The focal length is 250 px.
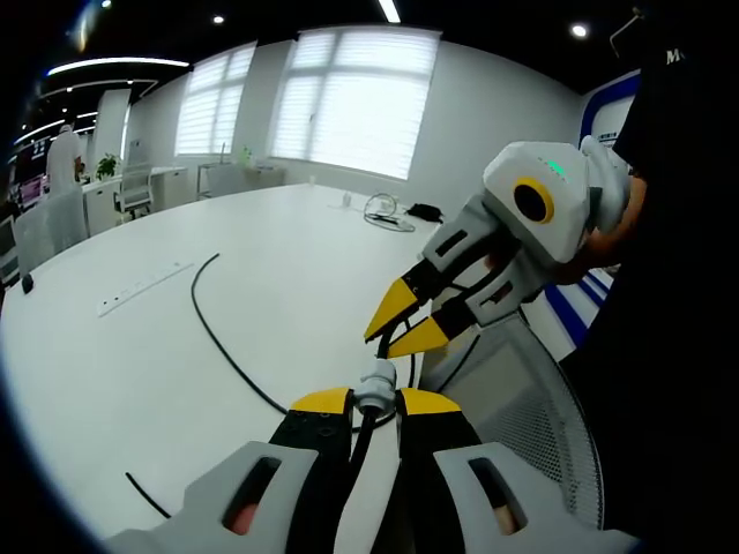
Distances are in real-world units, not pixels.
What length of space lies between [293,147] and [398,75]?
1.48 meters

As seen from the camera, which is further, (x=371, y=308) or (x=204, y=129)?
(x=204, y=129)

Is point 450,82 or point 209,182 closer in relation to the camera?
point 209,182

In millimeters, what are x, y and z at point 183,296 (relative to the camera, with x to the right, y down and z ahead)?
(-393, 32, 393)

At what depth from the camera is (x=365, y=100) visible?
2.11 m

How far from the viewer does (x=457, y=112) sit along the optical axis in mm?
1856

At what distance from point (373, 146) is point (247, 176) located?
1.45m

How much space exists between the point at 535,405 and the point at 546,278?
0.16 meters

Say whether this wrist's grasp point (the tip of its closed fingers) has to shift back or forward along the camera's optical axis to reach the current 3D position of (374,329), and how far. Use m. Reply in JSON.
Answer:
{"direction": "forward", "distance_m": 0.057}

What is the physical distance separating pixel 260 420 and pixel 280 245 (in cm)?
57.6

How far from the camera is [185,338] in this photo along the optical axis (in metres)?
0.31

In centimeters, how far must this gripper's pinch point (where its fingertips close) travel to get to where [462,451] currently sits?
6.4

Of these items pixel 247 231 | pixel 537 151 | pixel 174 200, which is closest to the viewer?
pixel 537 151

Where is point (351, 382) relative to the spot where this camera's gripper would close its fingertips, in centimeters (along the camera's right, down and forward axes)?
(-3.5, 9.0, 22.0)

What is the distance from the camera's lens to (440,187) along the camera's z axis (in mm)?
2217

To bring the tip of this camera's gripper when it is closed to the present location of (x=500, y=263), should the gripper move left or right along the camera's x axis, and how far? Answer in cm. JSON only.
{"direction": "right", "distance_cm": 9.2}

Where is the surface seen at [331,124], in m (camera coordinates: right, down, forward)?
(-0.461, -1.750, 2.303)

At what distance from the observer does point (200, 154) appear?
285.7 centimetres

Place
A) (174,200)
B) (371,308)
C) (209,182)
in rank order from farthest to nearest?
(174,200) → (209,182) → (371,308)

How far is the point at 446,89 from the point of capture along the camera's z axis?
1.78m

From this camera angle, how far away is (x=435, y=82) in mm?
1782

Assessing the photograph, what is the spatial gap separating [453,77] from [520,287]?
8.682ft

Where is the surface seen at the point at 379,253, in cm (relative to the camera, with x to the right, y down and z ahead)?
(2.1, -9.3, 83.1)

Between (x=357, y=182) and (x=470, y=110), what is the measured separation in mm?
1430

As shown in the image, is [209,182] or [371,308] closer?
[371,308]

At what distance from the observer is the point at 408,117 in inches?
81.61

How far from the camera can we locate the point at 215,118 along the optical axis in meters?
2.59
